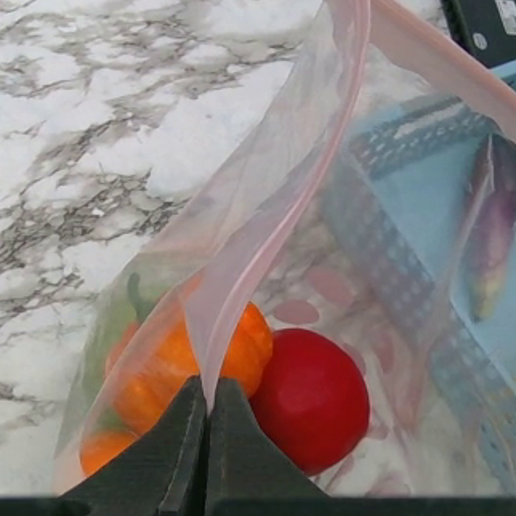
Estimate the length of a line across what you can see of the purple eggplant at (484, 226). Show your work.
True size ≈ 4.6 cm
Endpoints: (463, 222), (515, 233)
Size in pixels = √((515 - 463)² + (233 - 222)²) = 53 px
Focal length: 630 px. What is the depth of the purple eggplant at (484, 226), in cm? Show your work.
Depth = focal length × true size / size in pixels = 630 × 4.6 / 53 = 54.7 cm
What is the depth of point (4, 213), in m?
0.450
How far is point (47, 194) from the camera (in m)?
0.463
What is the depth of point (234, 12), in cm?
57.3
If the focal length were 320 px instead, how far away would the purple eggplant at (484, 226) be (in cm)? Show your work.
Depth = focal length × true size / size in pixels = 320 × 4.6 / 53 = 27.8 cm
